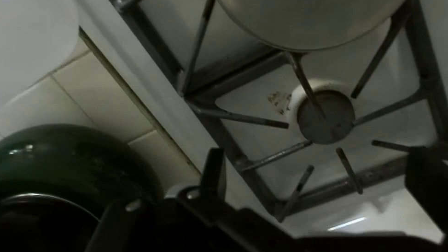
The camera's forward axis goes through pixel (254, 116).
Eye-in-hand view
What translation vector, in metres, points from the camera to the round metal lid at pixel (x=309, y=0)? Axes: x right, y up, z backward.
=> (0.037, 0.079, -0.229)
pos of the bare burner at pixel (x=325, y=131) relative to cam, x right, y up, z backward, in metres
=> (0.083, -0.017, -0.397)
